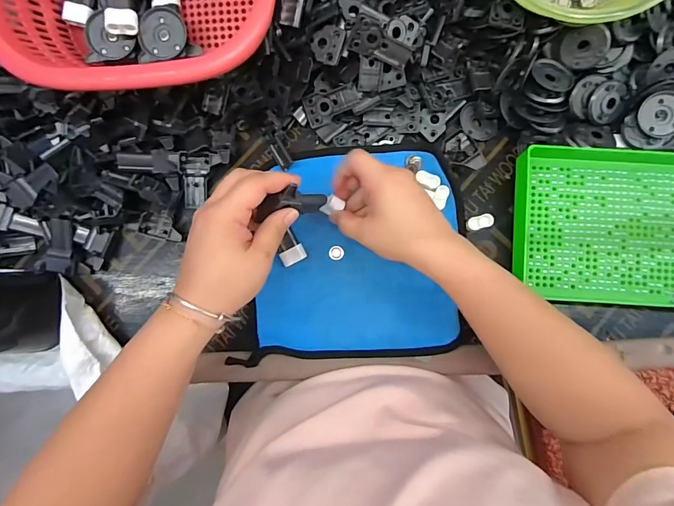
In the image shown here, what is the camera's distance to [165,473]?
1.354 feet

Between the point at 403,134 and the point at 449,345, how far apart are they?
0.225 metres

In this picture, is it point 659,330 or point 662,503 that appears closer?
point 662,503

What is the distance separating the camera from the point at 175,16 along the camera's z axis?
1.163 feet

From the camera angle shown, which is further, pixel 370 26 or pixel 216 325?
pixel 370 26

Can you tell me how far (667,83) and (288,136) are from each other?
37.0 centimetres

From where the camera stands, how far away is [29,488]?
0.271 m

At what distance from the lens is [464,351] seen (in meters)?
0.419

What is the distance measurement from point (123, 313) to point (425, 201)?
33.0 centimetres

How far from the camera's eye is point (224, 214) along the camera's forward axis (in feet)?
0.936

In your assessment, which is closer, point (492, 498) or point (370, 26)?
point (492, 498)

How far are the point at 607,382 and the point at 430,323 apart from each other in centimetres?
15.4

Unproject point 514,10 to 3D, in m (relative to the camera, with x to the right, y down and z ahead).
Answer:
(0.170, -0.233, 0.386)

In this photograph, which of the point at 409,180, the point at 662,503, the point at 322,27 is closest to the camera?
the point at 662,503

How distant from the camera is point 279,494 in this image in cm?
26.4

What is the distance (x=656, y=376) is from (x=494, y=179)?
510 mm

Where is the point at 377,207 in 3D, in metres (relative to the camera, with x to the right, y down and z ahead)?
(0.035, -0.039, 0.341)

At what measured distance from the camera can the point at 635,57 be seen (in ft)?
1.309

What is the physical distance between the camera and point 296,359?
0.416 meters

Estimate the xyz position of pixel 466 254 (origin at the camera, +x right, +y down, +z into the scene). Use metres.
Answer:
(0.108, 0.001, 0.333)

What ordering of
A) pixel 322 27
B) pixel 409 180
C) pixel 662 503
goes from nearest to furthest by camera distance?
pixel 662 503 < pixel 409 180 < pixel 322 27

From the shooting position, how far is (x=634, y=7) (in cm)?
32.7

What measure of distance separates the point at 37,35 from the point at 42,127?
0.081 metres
